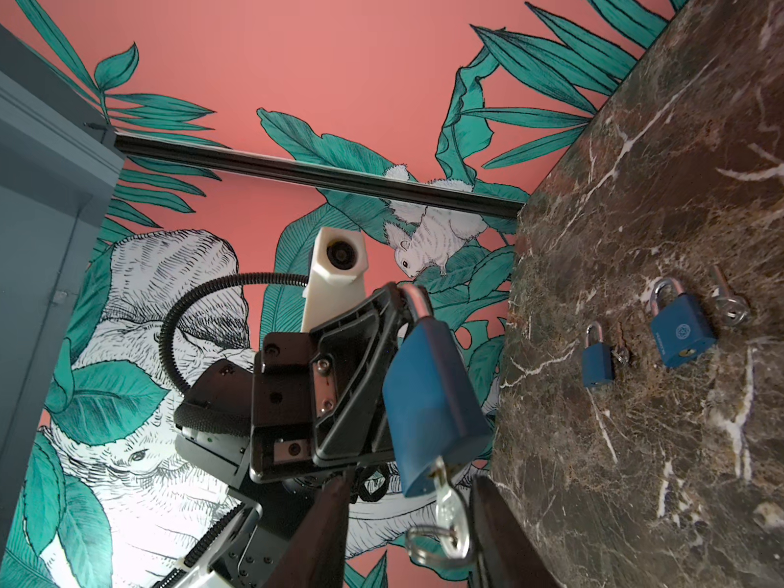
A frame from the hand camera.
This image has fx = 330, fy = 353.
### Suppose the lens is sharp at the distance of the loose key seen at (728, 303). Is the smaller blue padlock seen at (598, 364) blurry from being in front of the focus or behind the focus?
behind the focus

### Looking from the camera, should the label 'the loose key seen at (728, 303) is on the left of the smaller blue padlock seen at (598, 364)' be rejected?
yes

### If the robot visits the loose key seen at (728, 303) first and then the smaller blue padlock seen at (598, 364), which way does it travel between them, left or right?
left

